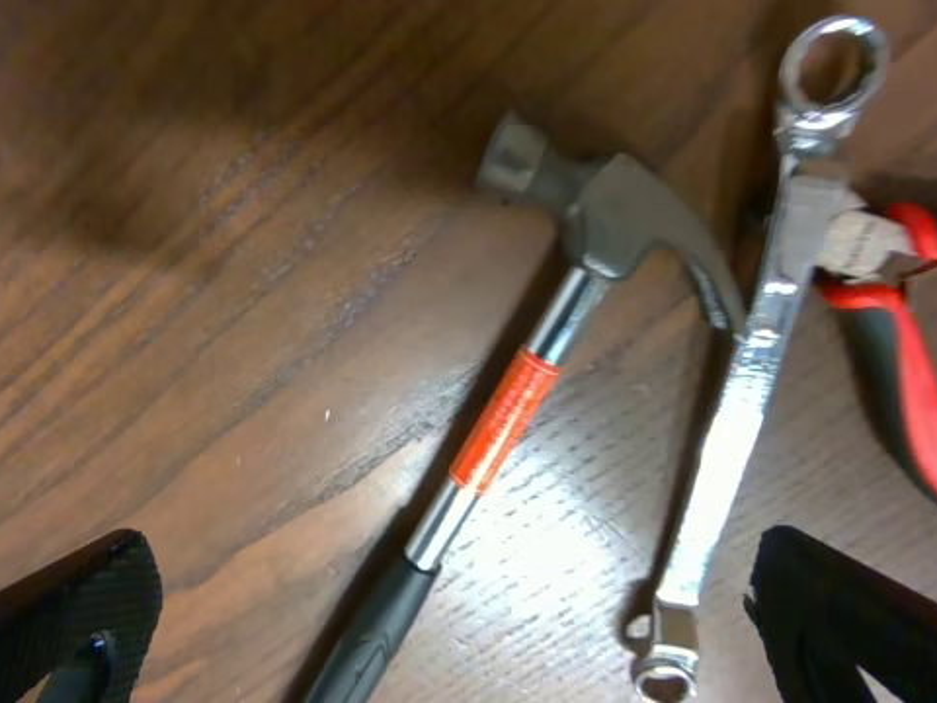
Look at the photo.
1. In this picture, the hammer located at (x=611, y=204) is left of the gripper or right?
right
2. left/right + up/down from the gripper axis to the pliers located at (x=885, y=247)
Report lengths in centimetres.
right 9.1 centimetres, up 3.7 centimetres
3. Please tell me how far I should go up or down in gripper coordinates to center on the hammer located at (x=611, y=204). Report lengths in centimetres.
up 4.6 centimetres
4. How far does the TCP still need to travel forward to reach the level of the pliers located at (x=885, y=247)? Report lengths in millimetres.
55 millimetres
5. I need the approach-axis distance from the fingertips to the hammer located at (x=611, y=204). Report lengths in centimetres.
5.2 centimetres
